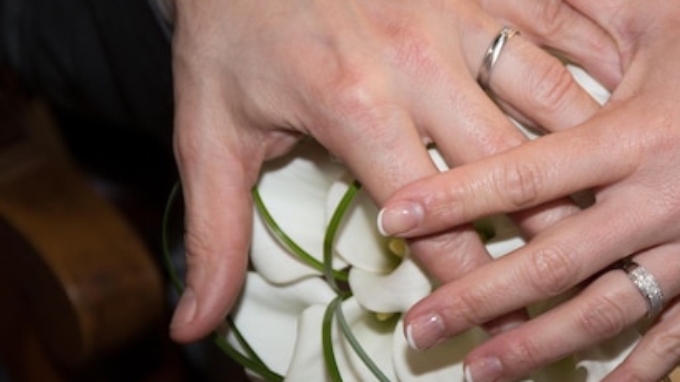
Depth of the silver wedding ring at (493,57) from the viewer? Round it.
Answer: 58 cm
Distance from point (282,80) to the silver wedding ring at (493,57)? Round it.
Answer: 7 cm
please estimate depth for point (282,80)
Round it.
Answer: 58 cm
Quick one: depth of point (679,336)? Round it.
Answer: 58 cm
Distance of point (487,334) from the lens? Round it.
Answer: 58 cm
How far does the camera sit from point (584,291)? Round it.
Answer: 57 cm
